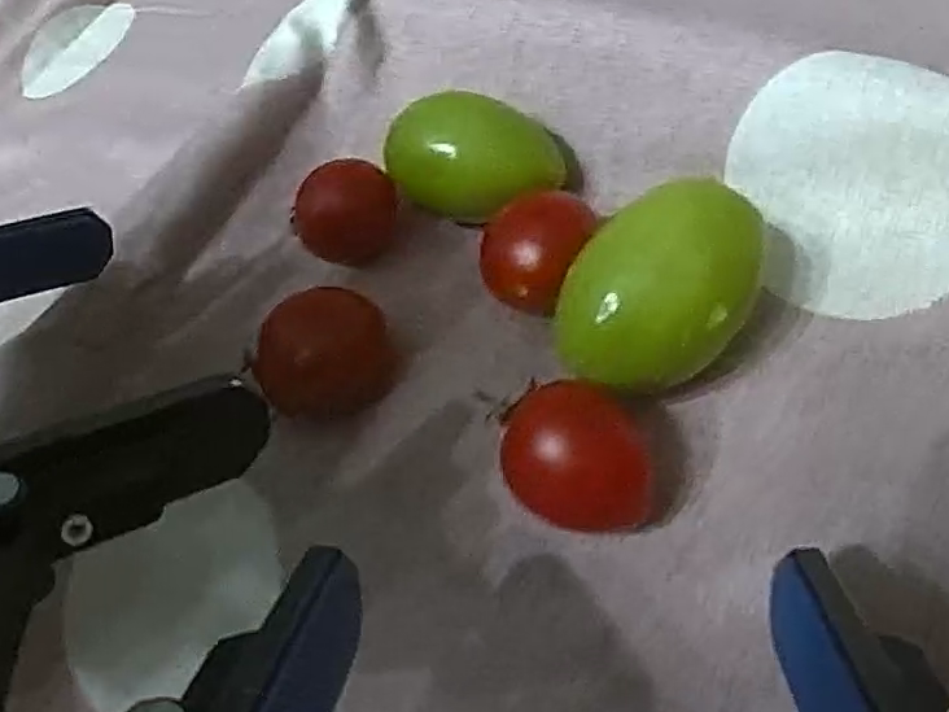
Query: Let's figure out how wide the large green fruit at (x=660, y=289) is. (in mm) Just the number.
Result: 34
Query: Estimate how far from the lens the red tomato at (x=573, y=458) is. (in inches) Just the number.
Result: 5.7
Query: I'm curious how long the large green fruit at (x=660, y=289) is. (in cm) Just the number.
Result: 4.7
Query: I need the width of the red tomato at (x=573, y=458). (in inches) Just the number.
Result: 1.1
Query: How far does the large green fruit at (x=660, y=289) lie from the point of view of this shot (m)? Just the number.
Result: 0.150
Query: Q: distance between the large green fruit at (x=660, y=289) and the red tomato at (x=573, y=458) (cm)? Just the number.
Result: 3.6
